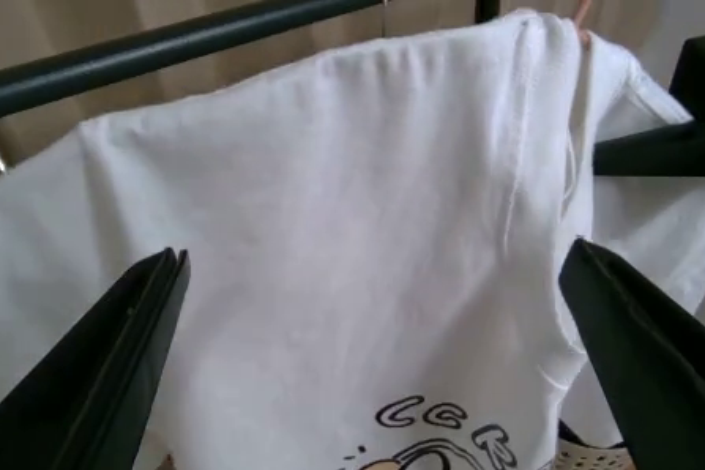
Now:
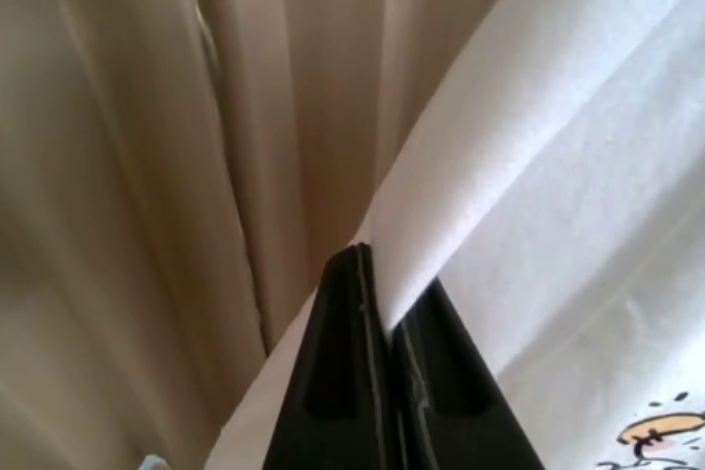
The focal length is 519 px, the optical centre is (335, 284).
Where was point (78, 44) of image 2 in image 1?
out of view
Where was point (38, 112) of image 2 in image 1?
out of view
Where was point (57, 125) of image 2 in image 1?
out of view
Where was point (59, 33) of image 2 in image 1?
out of view
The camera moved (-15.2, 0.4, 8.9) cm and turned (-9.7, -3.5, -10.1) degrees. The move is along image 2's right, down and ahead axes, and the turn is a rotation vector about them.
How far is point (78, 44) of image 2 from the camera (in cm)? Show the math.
In image 1: out of view, so can't triangulate
Estimated depth ≈ 49.7 cm
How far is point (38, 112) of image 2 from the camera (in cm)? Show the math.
In image 1: out of view, so can't triangulate
Estimated depth ≈ 51.0 cm
